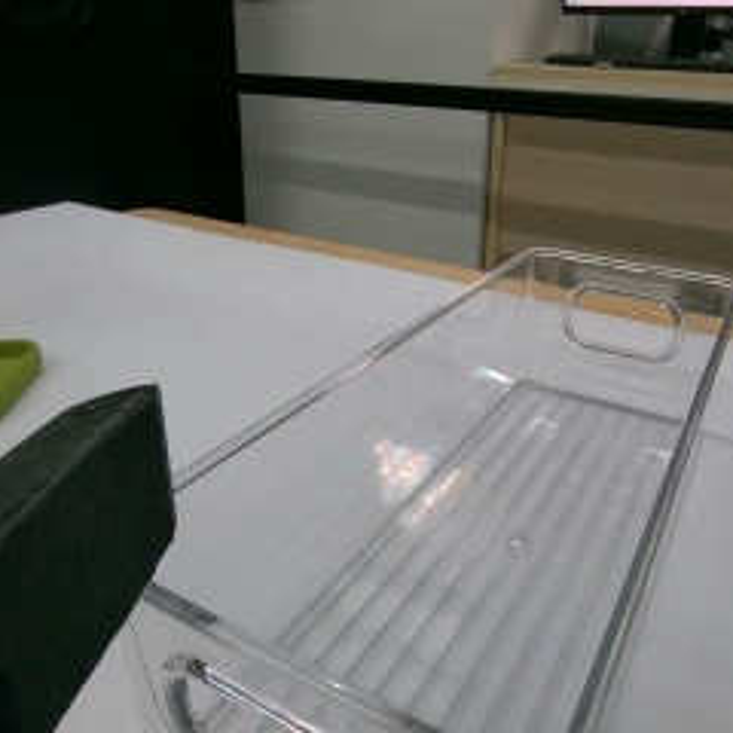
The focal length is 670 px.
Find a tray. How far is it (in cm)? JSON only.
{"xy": [398, 584], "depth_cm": 21.6}
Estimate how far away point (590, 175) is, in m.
1.445
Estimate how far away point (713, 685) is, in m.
0.184
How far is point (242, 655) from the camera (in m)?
0.111
